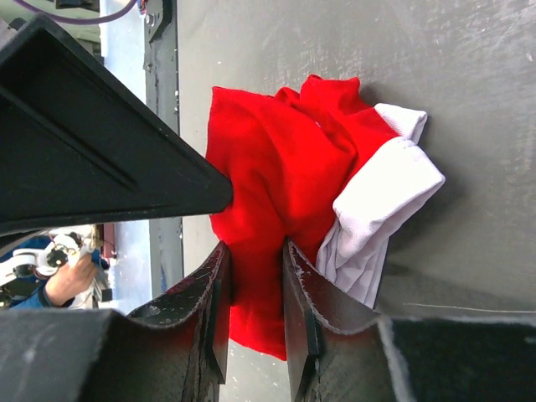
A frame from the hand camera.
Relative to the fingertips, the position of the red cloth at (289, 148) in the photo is higher.
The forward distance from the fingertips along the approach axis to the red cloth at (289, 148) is 1.5 cm.
